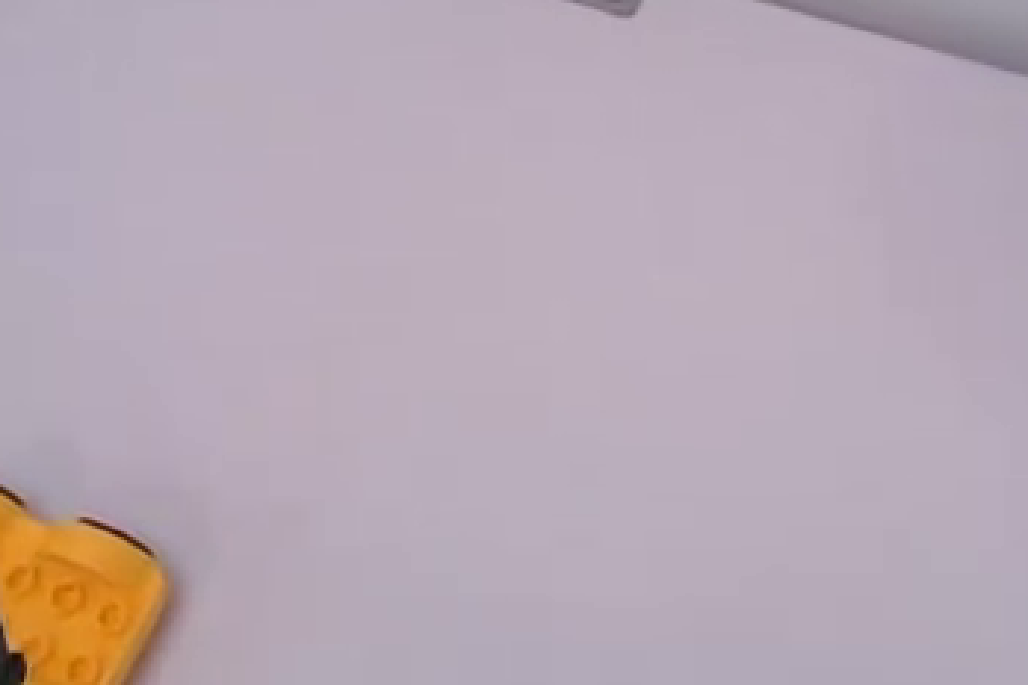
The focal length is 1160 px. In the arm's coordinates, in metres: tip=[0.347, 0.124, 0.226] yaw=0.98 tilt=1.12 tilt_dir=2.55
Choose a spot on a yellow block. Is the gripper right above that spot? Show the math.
Yellow block: pixel (75, 586)
Going straight down, the gripper lands: below the picture
Error right in the picture: about -0.143 m
Error up in the picture: about 0.085 m
Picture right, in the arm's axes = (cos(yaw), sin(yaw)) = (cos(0.98), sin(0.98)) = (0.557, 0.830)
Picture up, in the arm's axes = (-sin(yaw), cos(yaw)) = (-0.830, 0.557)
Move = error right * picture right + error up * picture up = -0.143 * (0.557, 0.830) + 0.085 * (-0.830, 0.557) = (-0.150, -0.071) m
Target = tip + move = (0.347, 0.124) + (-0.150, -0.071) = (0.197, 0.053) m
Distance to move = sqrt((-0.150)^2 + (-0.071)^2) = 0.166 m
Lined up (within 0.02 m)? 0.166 >= 0.02, so no
